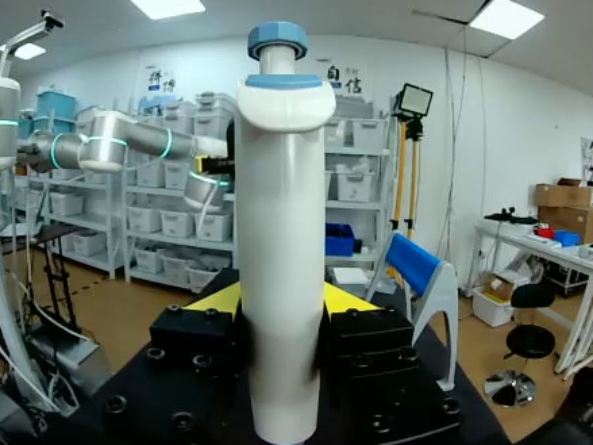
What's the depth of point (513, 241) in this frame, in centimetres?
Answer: approximately 179.0 cm
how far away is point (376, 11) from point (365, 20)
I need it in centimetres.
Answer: approximately 19.5 cm
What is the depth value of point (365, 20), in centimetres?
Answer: approximately 211.9 cm
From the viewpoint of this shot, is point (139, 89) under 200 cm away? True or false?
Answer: false
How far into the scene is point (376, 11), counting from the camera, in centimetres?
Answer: approximately 193.6 cm
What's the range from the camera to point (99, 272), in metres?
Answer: approximately 2.524 m
